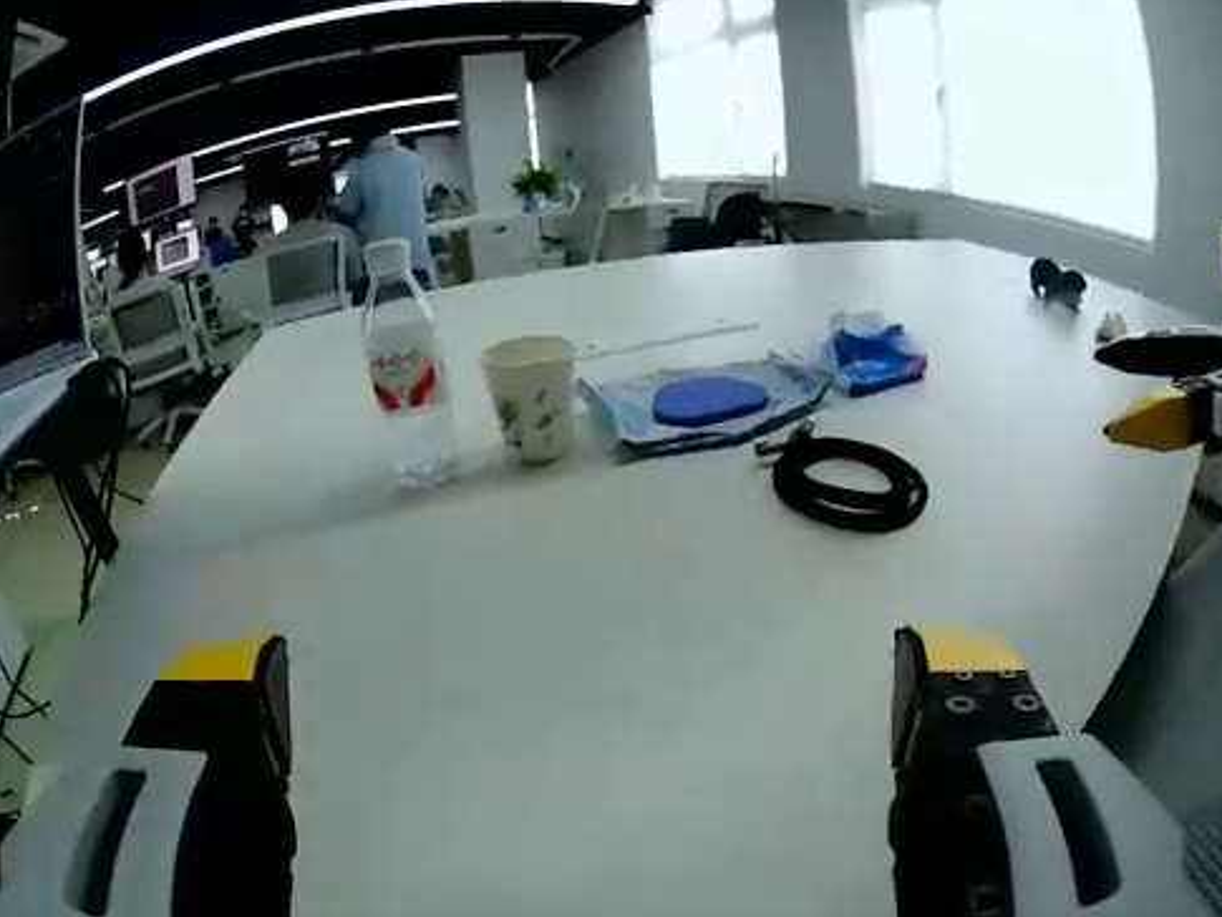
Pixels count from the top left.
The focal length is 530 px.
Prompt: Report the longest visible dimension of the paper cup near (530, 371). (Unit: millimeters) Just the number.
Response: 98

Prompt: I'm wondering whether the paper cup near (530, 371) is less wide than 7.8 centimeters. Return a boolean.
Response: True

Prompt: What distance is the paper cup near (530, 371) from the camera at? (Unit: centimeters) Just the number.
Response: 36.5

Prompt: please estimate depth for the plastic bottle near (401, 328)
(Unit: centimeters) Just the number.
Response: 34.0

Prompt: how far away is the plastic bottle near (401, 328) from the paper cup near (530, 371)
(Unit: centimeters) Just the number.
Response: 9.3

